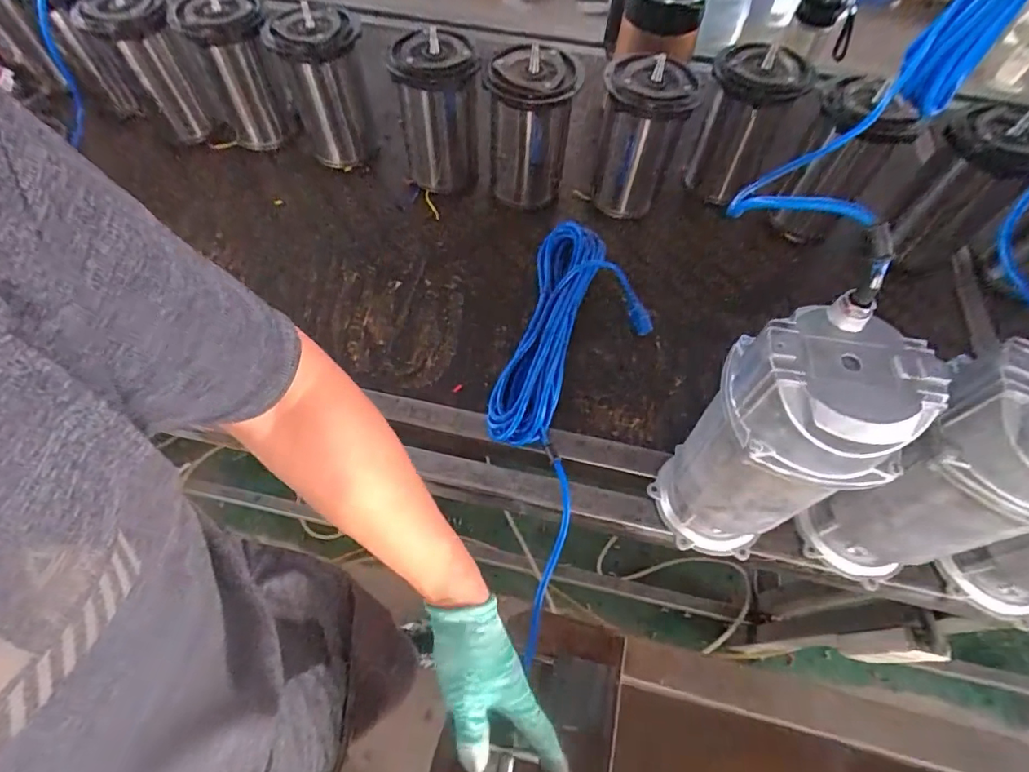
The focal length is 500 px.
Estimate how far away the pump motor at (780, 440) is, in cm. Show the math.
Edges: (649, 495), (934, 350)
Physical size ≈ 30.0 cm
Apparent size = √((934 - 649)² + (495 - 350)²) = 320 px
Distance = focal length × physical size / apparent size = 500 × 30.0 / 320 = 46.9 cm
